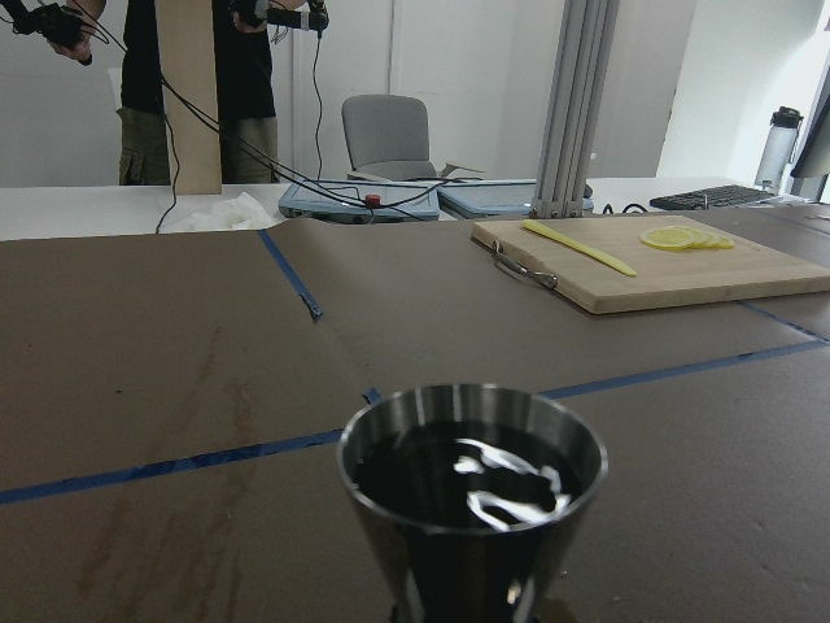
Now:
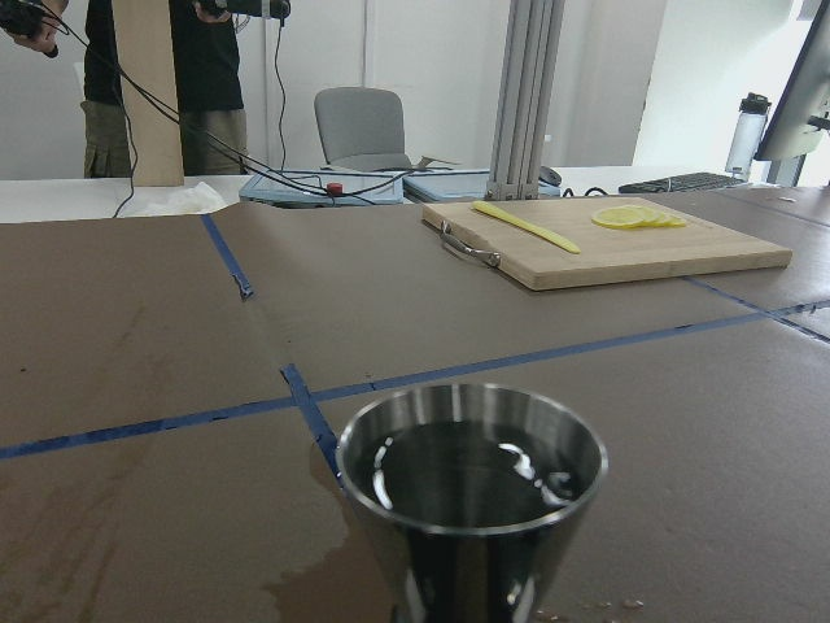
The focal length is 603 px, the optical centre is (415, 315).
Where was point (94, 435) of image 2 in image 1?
[198, 459]
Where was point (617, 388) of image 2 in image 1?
[692, 418]
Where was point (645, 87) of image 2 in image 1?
[671, 97]
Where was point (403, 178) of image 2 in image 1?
[438, 189]
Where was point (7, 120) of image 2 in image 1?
[40, 123]
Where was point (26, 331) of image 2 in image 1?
[113, 351]
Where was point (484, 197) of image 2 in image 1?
[528, 214]
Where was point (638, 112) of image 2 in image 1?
[663, 122]
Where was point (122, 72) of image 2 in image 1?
[165, 82]
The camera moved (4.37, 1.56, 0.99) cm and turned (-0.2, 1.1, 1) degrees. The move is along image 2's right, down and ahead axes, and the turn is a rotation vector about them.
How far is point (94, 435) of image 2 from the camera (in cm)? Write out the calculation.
In image 1: (198, 459)
Lens distortion: small
Corrected for the turn = (198, 459) rotated by (0.2, -1.1, -1) degrees = (188, 462)
Shift in x = 188 - 94 = 94 px
Pixels from centre = 188 - 415 = -227 px
Depth = (focal length × move right - pixels from centre × move ahead) / shift = (603 × 4.37 - (-227) × 0.99) / 94 = (2635.11 - (-224.73)) / 94 = 2859.84 / 94 = 30.4 cm
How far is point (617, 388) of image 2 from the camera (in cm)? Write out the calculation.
In image 1: (692, 418)
Lens distortion: small
Corrected for the turn = (692, 418) rotated by (0.2, -1.1, -1) degrees = (680, 410)
Shift in x = 680 - 617 = 63 px
Pixels from centre = 680 - 415 = 265 px
Depth = (focal length × move right - pixels from centre × move ahead) / shift = (603 × 4.37 - 265 × 0.99) / 63 = (2635.11 - 262.35) / 63 = 2372.76 / 63 = 37.7 cm
